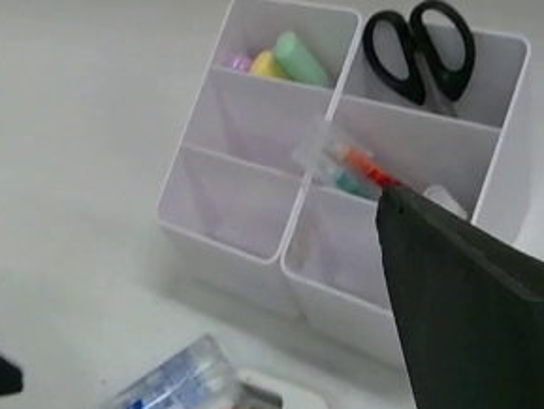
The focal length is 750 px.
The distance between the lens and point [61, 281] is 55.2 centimetres.
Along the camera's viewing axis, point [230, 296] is 50.7 centimetres out.
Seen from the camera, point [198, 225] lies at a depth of 51.4 centimetres.
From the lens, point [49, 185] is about 61.6 centimetres away.
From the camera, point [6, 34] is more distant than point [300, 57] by 32.0 centimetres.
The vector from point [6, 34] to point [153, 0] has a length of 17.5 centimetres.
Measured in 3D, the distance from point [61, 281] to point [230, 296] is 13.6 centimetres.
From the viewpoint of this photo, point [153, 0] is 74.3 centimetres away.
